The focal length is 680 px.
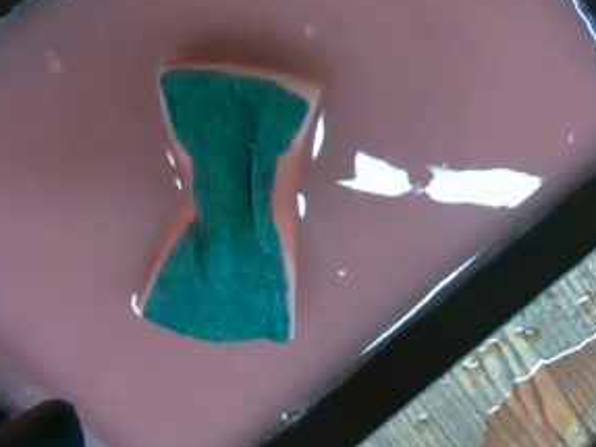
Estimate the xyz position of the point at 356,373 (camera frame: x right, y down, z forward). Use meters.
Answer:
(0.024, 0.059, 0.268)

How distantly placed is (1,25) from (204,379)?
14.0 cm

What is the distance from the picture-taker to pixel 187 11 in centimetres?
23.1

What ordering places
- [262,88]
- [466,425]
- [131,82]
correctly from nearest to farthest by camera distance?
[262,88], [131,82], [466,425]

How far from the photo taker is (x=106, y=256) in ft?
0.82

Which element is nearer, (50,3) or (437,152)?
(50,3)

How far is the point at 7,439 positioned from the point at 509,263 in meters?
0.20

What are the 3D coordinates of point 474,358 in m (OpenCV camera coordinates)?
(0.074, 0.057, 0.279)

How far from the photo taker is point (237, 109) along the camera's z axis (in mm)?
214

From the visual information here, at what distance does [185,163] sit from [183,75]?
0.04 m

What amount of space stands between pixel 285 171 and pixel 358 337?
0.07m

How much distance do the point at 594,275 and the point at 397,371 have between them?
97 mm

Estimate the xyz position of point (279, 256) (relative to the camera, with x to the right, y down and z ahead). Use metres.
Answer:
(-0.005, 0.011, 0.231)

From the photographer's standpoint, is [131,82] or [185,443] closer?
[131,82]

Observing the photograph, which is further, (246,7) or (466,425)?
(466,425)

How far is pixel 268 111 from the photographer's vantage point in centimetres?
21.5

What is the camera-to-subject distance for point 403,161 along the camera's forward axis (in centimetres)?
24.9

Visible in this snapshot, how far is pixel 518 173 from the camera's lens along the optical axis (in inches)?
9.95

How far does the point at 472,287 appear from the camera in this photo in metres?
0.26

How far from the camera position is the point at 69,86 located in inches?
9.26

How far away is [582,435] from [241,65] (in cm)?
21.9

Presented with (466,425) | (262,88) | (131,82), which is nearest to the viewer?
(262,88)

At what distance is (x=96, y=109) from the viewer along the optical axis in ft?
0.78
